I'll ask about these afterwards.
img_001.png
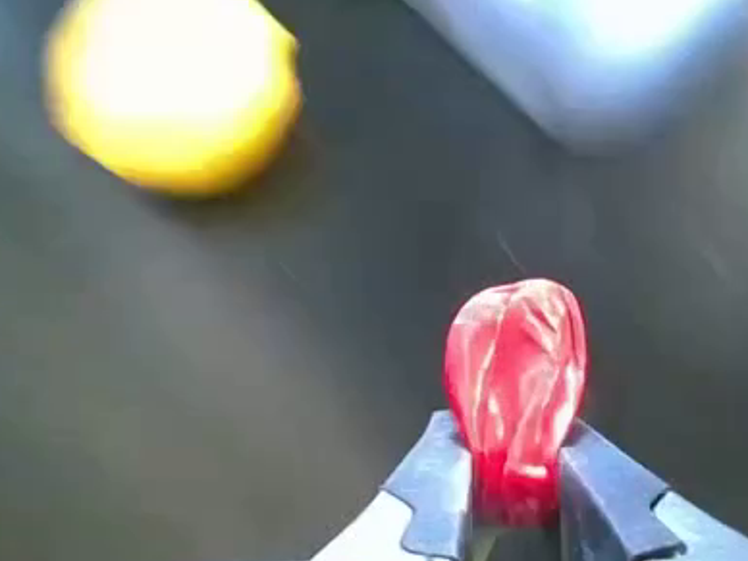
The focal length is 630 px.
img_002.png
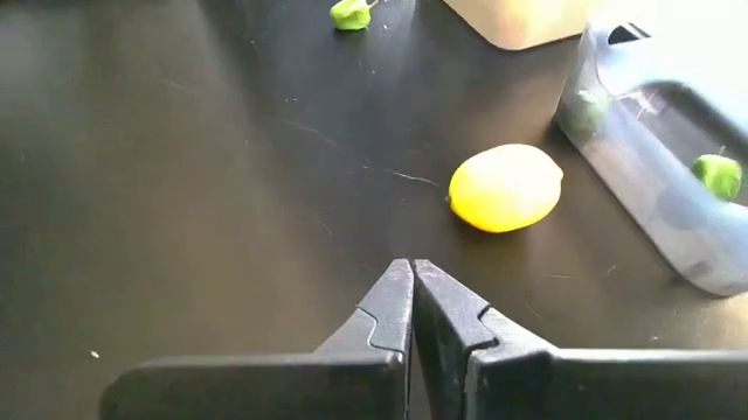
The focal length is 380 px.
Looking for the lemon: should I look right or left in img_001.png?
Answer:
left
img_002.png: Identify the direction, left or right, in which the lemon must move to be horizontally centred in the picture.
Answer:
left
